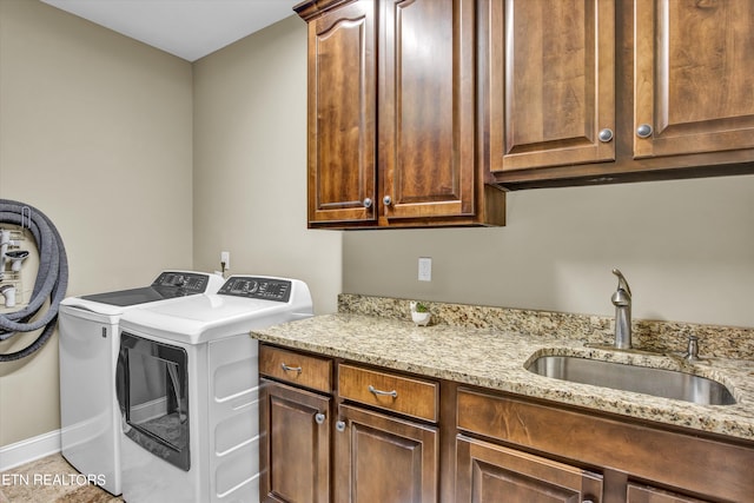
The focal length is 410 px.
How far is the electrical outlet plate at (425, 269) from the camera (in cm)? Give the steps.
Opposite edges: (425, 257), (424, 281)
True size ≈ 11.9 cm
Size in pixels = √((425 − 424)² + (281 − 257)²) = 24 px
Distance = focal length × true size / size in pixels = 410 × 11.9 / 24 = 203.3 cm
